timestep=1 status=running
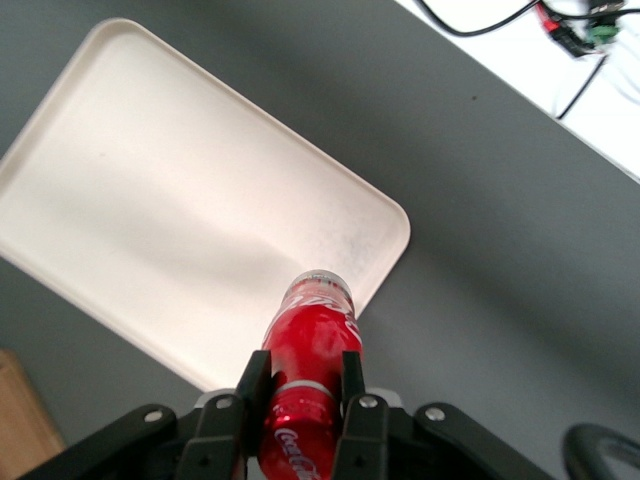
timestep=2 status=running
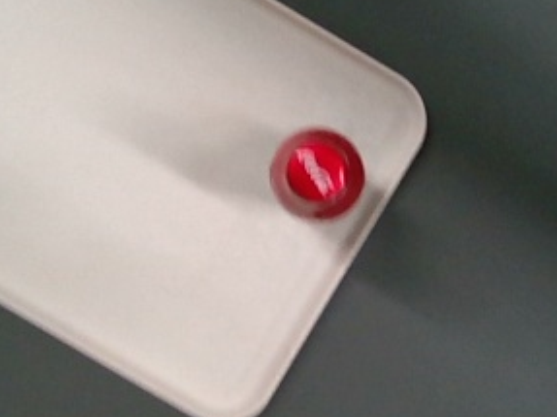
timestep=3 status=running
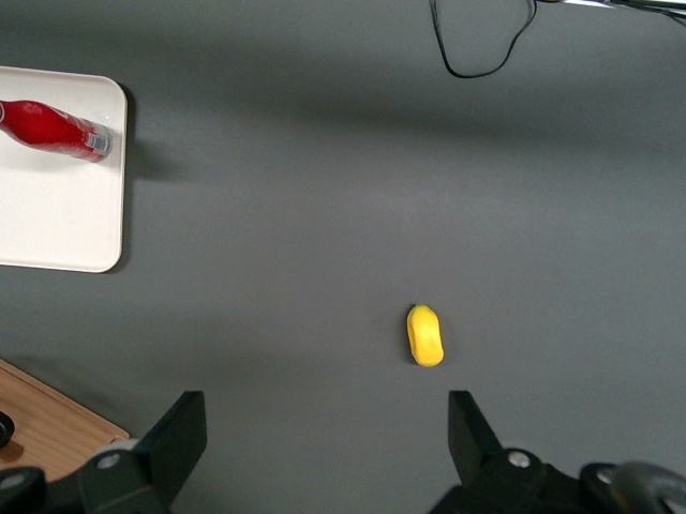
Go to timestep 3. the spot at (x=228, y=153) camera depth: 57 cm
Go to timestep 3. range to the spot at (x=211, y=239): 59 cm
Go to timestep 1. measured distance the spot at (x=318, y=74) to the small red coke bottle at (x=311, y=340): 32 cm
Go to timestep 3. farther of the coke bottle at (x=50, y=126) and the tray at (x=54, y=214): The tray
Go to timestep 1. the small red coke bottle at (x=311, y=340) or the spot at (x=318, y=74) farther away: The spot at (x=318, y=74)
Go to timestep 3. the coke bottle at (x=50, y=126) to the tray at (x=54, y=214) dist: 17 cm
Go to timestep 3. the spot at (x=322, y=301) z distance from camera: 60 cm
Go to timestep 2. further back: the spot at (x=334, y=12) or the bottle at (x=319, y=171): The spot at (x=334, y=12)
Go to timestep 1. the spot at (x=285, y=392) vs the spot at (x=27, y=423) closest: The spot at (x=285, y=392)
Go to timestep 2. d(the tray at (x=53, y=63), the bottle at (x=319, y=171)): 24 cm
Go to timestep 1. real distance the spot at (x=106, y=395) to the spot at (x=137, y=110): 30 cm
